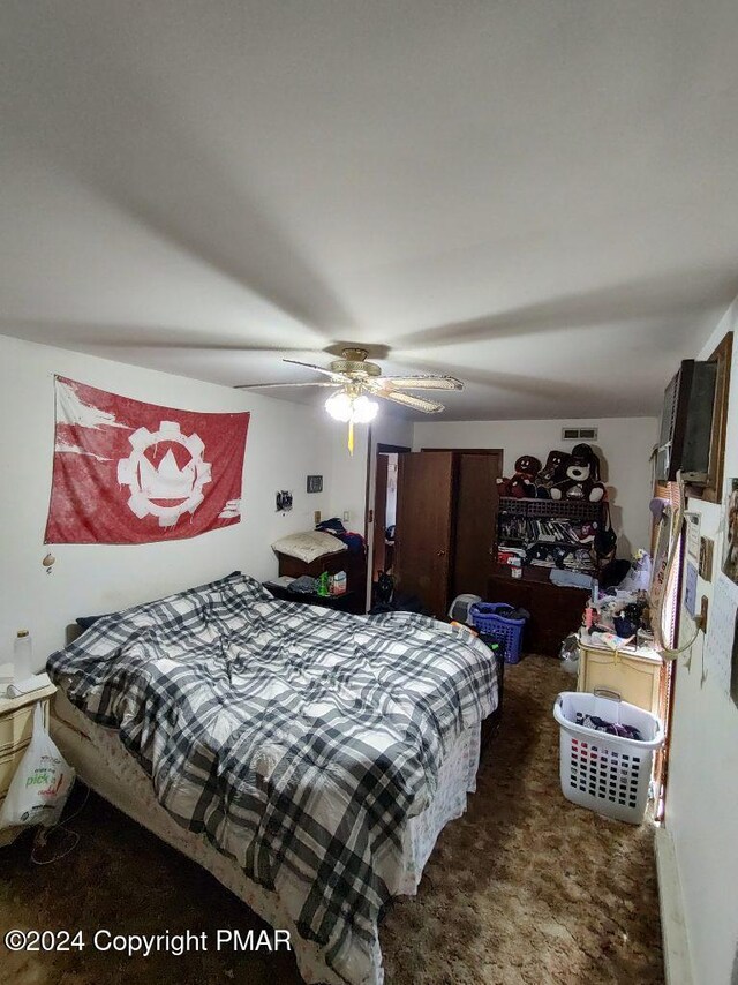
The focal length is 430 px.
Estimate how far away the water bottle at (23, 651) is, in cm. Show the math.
Opposite edges: (22, 630), (22, 677)
Actual size ≈ 23.0 cm
Size in the image = 677 - 630 = 47 px
Depth = focal length · actual size / size in the image = 430 · 23.0 / 47 = 210.4 cm
